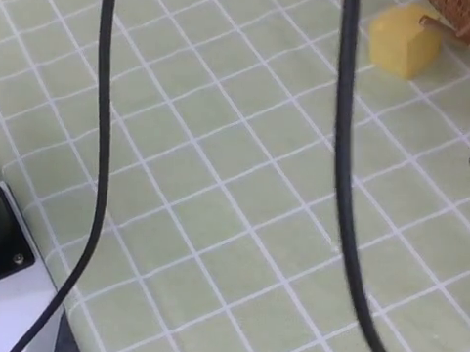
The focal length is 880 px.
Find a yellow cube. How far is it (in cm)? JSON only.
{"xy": [403, 39], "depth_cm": 61.8}
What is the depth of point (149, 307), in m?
0.550
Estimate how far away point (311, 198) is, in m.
0.586
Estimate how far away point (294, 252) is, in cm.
56.0
